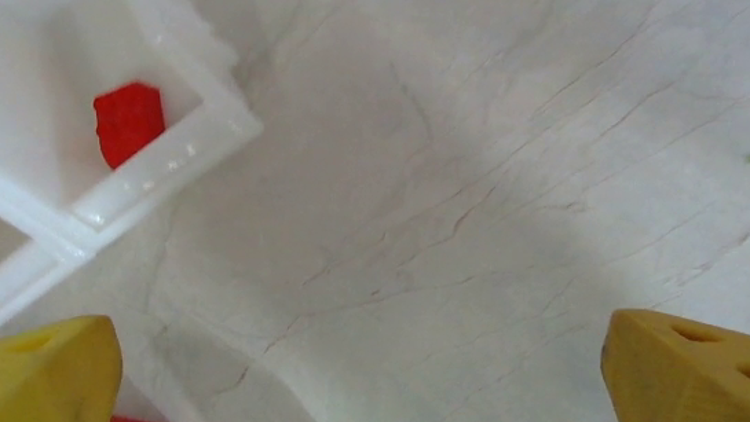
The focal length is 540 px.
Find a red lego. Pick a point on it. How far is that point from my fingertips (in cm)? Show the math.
Where the fingertips would meet: at (359, 343), depth ≈ 9.3 cm
Red lego: at (130, 110), depth ≈ 30.0 cm
Ahead = object depth − fingertip depth = 30.0 − 9.3 = 20.7 cm
Right of the fingertips ≈ -12.4 cm
Down from the fingertips ≈ -5.1 cm
Straight-line distance = √(ahead² + right² + down²) = √(20.7² + (-12.4)² + (-5.1)²) = 24.7 cm
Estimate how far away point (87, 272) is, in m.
0.324
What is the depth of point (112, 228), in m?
0.281
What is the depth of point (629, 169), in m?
0.231
